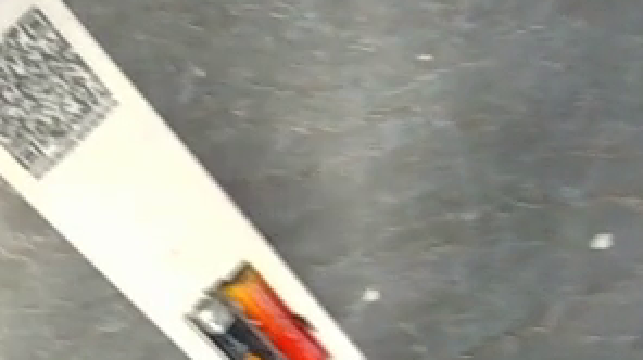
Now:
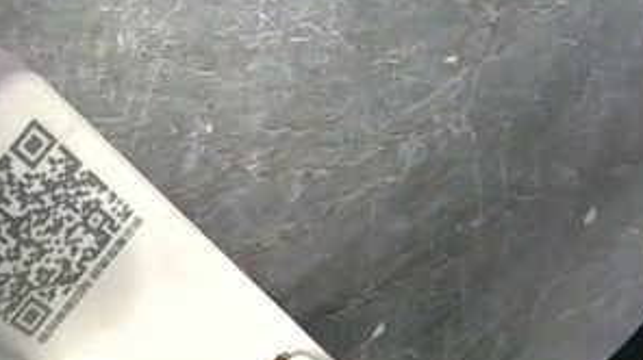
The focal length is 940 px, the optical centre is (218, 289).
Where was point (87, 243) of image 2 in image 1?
[74, 109]
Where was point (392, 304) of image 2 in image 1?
[383, 273]
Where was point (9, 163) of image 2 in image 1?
[17, 34]
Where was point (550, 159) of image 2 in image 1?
[545, 172]
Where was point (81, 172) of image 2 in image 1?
[70, 53]
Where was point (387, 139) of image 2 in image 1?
[366, 116]
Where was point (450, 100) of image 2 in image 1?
[427, 94]
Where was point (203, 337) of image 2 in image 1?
[171, 217]
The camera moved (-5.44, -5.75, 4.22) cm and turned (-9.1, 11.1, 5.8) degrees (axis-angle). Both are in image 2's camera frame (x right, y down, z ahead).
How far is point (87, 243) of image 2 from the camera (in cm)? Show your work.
Match in image 1: (74, 109)
Lens distortion: small
Corrected for the turn = (74, 109) rotated by (9.1, -11.1, -5.8) degrees = (-160, -40)
Shift in y = -40 - 243 = -283 px
Pixels from centre = -40 - 289 = -329 px
Depth = (focal length · move down - pixels from centre · move ahead) / shift = (940 · (-5.75) - (-329) · 4.22) / (-283) = (-5405 - (-1388.38)) / (-283) = -4016.62 / (-283) = 14.2 cm
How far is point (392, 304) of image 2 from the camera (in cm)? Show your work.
Match in image 1: (383, 273)
Lens distortion: small
Corrected for the turn = (383, 273) rotated by (9.1, -11.1, -5.8) degrees = (190, 116)
Shift in x = 190 - 392 = -202 px
Pixels from centre = 190 - 218 = -28 px
Depth = (focal length · move right - pixels from centre · move ahead) / shift = (940 · (-5.44) - (-28) · 4.22) / (-202) = (-5113.6 - (-118.16)) / (-202) = -4995.44 / (-202) = 24.7 cm
